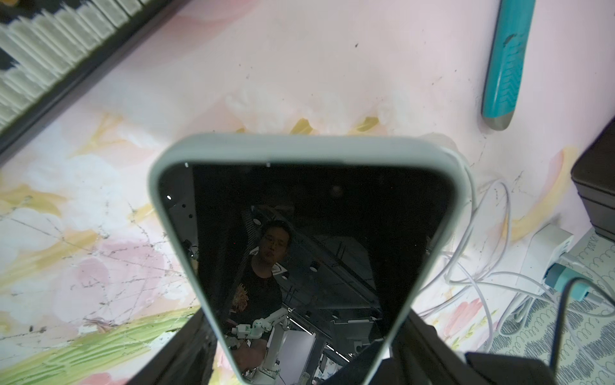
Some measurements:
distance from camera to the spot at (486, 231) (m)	0.31
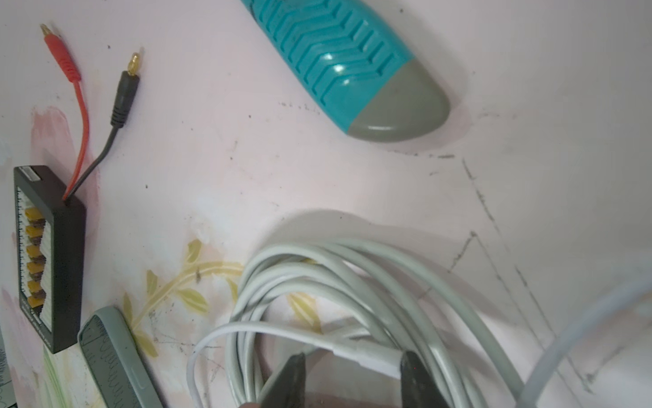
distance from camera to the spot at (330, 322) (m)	0.14
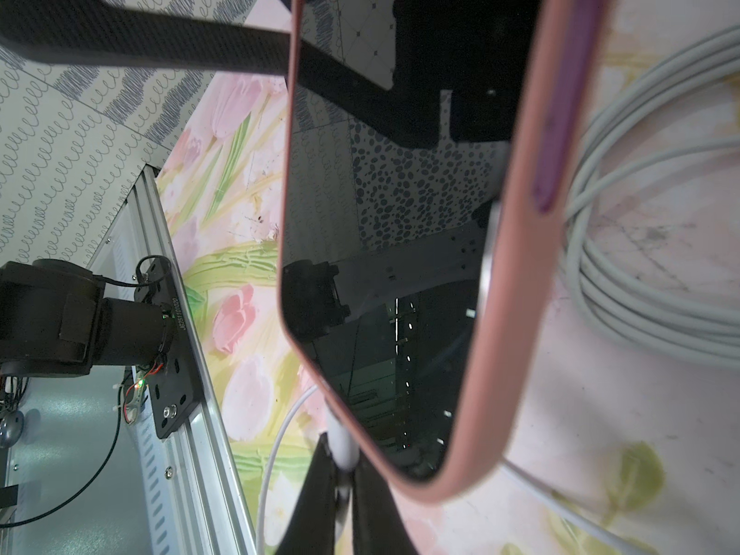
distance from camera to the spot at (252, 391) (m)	0.25
